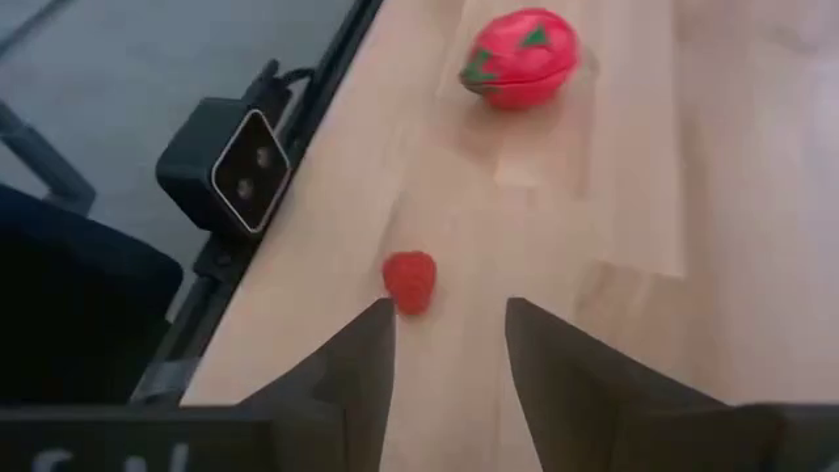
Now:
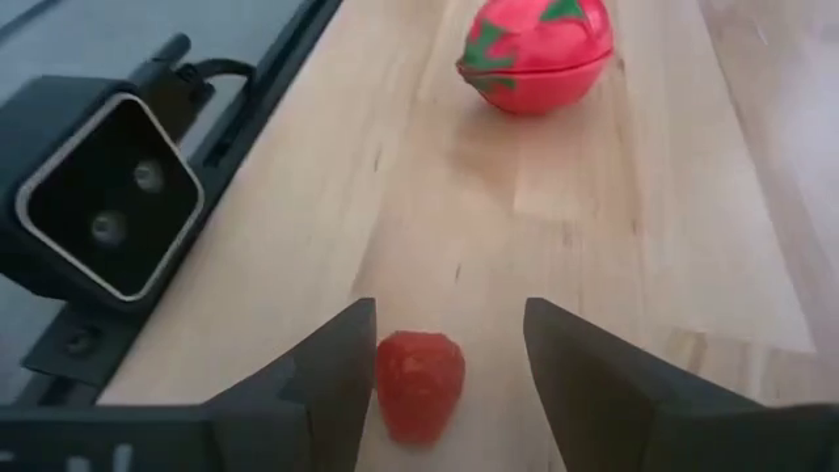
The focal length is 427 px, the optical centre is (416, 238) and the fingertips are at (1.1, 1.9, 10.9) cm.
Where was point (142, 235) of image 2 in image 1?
[259, 193]
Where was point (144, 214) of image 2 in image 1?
[260, 180]
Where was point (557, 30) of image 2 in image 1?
[531, 53]
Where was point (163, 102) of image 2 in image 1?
[266, 108]
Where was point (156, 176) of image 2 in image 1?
[265, 157]
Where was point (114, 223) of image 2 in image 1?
[247, 186]
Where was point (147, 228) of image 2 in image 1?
[261, 189]
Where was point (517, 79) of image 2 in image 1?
[501, 88]
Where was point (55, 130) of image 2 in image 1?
[223, 133]
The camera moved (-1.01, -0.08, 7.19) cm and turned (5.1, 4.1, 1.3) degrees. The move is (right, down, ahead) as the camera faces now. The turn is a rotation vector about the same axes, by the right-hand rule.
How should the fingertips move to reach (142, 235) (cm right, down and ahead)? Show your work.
Match in image 1: (259, 193)
Lens distortion: small
Corrected for the turn = (259, 193) rotated by (-5.1, -4.1, -1.3) degrees = (224, 234)
Parallax in x = 224 - 142 = 82 px
Pixels from centre = 224 - 416 = -192 px
Depth = (focal length * move right - pixels from centre * move ahead) / parallax = (427 * (-1.01) - (-192) * 7.19) / 82 = (-431.27 - (-1380.48)) / 82 = 949.21 / 82 = 11.6 cm
Right of the camera = (x - centre x) * depth / focal length = (142 - 416) * 11.6 / 427 = -7.4 cm
Down from the camera = (y - centre y) * depth / focal length = (235 - 238) * 11.6 / 427 = -0.1 cm
From the fingertips = (right, down, depth) - fingertips = (-7.4, -0.1, 11.6) - (1.1, 1.9, 10.9) = (-8.5, -2.0, 0.7) cm
Is that point where the fingertips would close? no
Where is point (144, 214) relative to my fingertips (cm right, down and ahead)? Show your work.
Match in image 1: (260, 180)
Lens distortion: small
Corrected for the turn = (260, 180) rotated by (-5.1, -4.1, -1.3) degrees = (225, 221)
Parallax in x = 225 - 144 = 81 px
Pixels from centre = 225 - 416 = -191 px
Depth = (focal length * move right - pixels from centre * move ahead) / parallax = (427 * (-1.01) - (-191) * 7.19) / 81 = (-431.27 - (-1373.29)) / 81 = 942.02 / 81 = 11.6 cm
Right of the camera = (x - centre x) * depth / focal length = (144 - 416) * 11.6 / 427 = -7.4 cm
Down from the camera = (y - centre y) * depth / focal length = (214 - 238) * 11.6 / 427 = -0.7 cm
From the fingertips = (right, down, depth) - fingertips = (-7.4, -0.7, 11.6) - (1.1, 1.9, 10.9) = (-8.5, -2.6, 0.7) cm
Is that point where the fingertips would close? no
